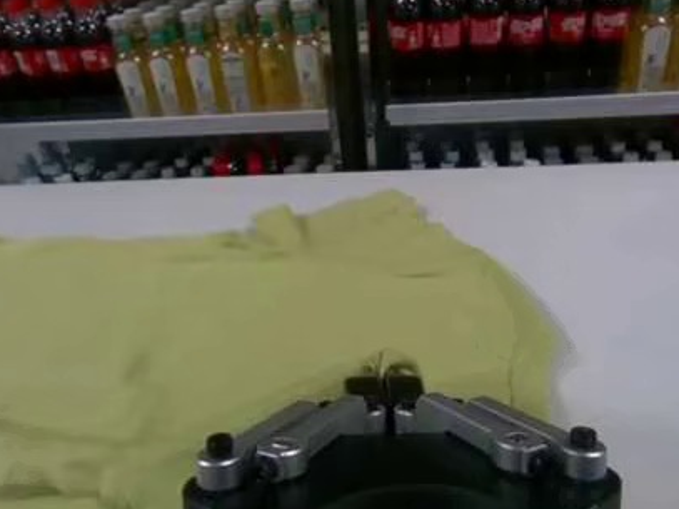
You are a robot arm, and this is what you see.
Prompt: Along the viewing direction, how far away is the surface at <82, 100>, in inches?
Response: Approx. 46.5 inches

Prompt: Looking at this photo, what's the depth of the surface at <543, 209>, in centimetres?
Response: Approx. 48.4 centimetres

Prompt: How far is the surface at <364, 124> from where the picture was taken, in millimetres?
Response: Approx. 994 millimetres

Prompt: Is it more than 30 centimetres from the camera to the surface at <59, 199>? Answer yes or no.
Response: Yes

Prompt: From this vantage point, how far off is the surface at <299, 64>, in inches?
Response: Approx. 41.8 inches

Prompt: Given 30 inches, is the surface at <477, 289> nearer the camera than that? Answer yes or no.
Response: Yes

